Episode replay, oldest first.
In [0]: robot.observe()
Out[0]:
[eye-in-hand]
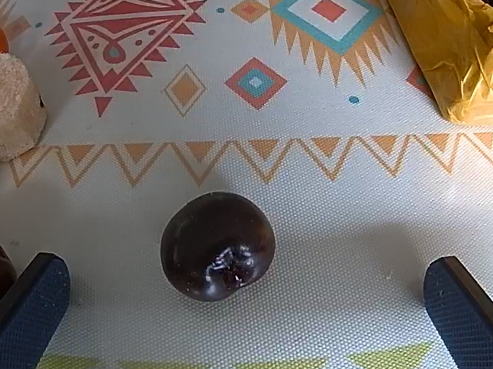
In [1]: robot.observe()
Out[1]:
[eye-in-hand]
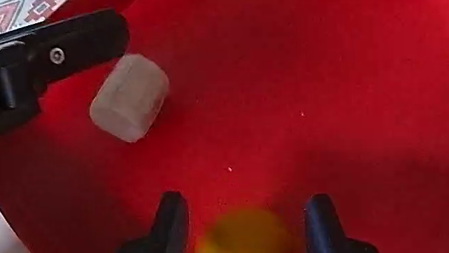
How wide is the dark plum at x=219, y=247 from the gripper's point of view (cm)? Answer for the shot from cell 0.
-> 2.9 cm
